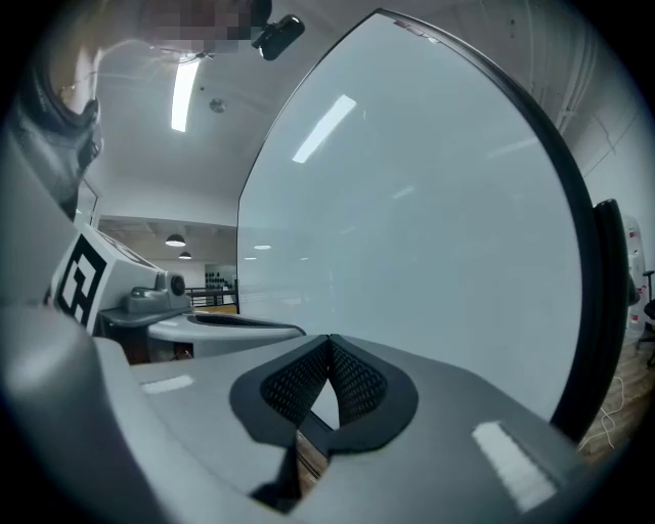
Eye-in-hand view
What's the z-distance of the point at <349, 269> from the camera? In this image, the depth of the point at <349, 269> is roughly 197 millimeters.
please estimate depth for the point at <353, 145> From the lens, the point at <353, 145> is about 184 millimeters away.
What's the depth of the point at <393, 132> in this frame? From the viewpoint of this photo, the point at <393, 132> is 138 millimeters away.
